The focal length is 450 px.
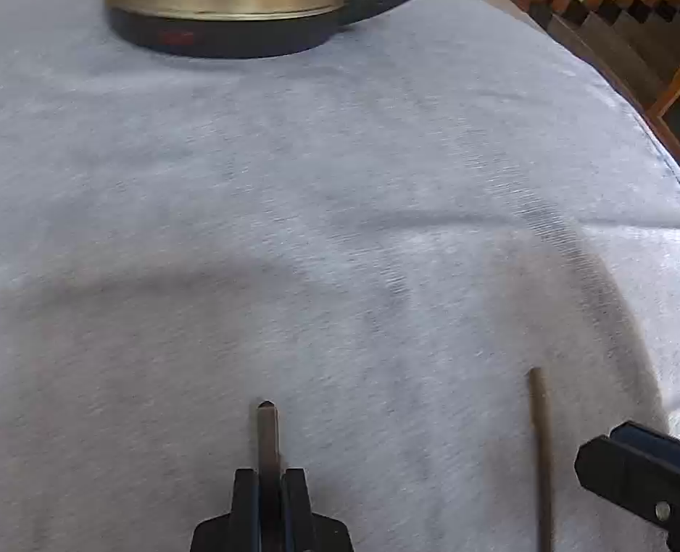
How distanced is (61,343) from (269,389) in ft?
0.254

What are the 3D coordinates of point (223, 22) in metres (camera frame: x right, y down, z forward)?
(-0.056, -0.146, 0.216)

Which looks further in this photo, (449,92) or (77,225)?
(449,92)

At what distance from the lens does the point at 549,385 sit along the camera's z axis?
18.0cm

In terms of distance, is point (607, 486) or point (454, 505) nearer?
point (607, 486)

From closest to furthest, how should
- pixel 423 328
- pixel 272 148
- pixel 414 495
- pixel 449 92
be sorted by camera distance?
pixel 414 495 → pixel 423 328 → pixel 272 148 → pixel 449 92

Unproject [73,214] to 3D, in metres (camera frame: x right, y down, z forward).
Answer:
(-0.109, -0.031, 0.162)

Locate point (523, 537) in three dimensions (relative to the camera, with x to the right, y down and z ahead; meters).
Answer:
(0.077, 0.096, 0.142)

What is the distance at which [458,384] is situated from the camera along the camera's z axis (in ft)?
0.545

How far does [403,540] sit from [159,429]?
9.2cm

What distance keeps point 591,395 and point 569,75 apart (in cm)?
35.1

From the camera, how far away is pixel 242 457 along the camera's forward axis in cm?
13.2

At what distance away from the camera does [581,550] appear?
0.145 meters

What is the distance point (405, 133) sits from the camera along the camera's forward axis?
23.6 centimetres

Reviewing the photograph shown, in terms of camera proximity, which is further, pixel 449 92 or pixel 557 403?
pixel 449 92

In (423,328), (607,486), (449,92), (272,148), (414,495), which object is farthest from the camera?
(449,92)

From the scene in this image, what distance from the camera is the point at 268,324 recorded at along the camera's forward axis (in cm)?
15.8

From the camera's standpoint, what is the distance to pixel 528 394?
174mm

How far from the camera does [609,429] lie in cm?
17.9

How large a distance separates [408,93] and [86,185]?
19.0cm

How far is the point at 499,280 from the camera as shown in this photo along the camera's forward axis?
0.200 m

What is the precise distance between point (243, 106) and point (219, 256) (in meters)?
0.096

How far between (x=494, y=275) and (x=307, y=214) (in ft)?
0.294
